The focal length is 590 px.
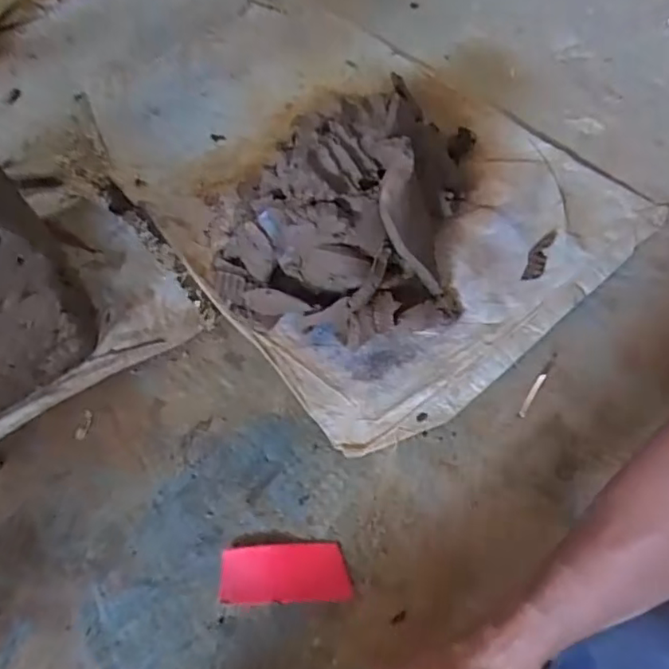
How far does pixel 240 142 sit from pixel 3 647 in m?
0.614

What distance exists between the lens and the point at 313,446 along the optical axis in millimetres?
555

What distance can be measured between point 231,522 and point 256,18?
787 millimetres

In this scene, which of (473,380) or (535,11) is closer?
(473,380)

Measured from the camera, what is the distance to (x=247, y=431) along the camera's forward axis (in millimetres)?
569

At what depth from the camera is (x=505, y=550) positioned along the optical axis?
1.593 ft

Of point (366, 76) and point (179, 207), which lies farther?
point (366, 76)

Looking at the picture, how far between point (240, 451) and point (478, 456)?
0.222 m

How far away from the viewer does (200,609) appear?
484 mm

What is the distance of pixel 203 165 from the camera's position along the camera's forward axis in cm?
75.9

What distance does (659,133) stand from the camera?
74.1cm

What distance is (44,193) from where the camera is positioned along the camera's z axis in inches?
29.07

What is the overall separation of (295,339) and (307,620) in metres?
0.267

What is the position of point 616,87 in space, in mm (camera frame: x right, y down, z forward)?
(378, -331, 788)

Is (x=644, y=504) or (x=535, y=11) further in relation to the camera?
(x=535, y=11)

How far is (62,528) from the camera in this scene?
1.729 ft

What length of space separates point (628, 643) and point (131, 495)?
41.8 cm

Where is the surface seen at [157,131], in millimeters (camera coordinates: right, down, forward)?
(-245, -281, 812)

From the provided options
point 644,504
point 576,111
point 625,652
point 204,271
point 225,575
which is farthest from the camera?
point 576,111

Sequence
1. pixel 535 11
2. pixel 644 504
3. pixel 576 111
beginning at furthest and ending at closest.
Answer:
pixel 535 11
pixel 576 111
pixel 644 504

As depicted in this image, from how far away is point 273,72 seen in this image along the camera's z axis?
2.813 feet

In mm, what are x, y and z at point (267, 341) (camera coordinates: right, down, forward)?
(-71, 7, 617)

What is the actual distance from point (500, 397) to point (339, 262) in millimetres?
206
